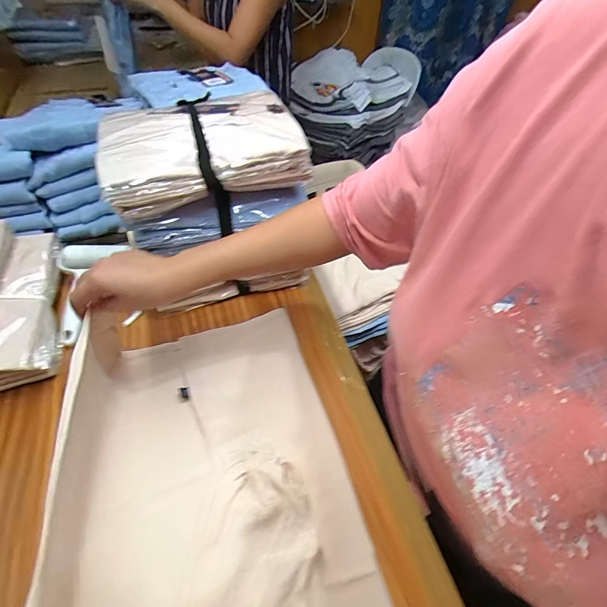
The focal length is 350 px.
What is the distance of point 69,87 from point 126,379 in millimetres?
1149

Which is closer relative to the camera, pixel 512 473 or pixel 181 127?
pixel 512 473

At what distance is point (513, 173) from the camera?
20.2cm

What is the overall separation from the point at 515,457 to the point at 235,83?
0.696 meters

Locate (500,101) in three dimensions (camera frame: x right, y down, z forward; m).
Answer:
(0.118, -0.120, 0.208)

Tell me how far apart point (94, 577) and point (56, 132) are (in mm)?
630

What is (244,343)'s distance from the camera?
53.9 centimetres

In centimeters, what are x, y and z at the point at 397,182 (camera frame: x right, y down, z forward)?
(8.5, -10.9, 31.5)

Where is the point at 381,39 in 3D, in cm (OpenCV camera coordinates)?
(47.8, -162.4, 214.4)

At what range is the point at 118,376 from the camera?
49.0 centimetres

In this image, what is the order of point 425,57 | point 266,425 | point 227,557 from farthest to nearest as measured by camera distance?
1. point 425,57
2. point 266,425
3. point 227,557

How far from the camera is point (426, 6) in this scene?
2.076 metres

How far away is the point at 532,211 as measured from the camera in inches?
7.60

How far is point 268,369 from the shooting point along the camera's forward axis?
0.512m

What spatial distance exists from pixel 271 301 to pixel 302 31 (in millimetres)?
1656

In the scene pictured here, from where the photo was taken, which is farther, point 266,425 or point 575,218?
point 266,425

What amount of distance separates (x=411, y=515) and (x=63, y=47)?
5.209 feet

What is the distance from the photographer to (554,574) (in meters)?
0.181

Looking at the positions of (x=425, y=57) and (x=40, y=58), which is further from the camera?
(x=425, y=57)

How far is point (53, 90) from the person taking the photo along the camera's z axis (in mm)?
1108

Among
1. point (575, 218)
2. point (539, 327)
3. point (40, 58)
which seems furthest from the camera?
point (40, 58)

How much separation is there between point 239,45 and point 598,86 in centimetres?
101.3

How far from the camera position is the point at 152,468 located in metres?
0.428
